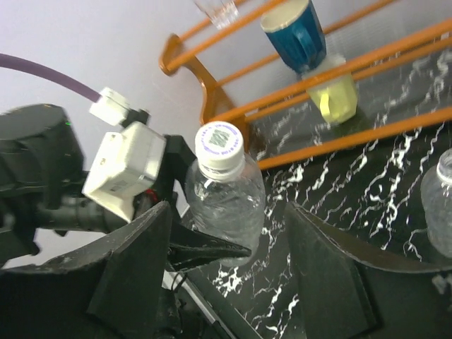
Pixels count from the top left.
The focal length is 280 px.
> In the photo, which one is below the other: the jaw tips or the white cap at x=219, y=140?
the jaw tips
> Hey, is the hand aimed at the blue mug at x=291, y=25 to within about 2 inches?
no
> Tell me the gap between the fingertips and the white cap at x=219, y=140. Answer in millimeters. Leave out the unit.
44
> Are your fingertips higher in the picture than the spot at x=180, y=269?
yes
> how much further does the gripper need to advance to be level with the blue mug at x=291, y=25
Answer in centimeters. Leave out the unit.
34.8
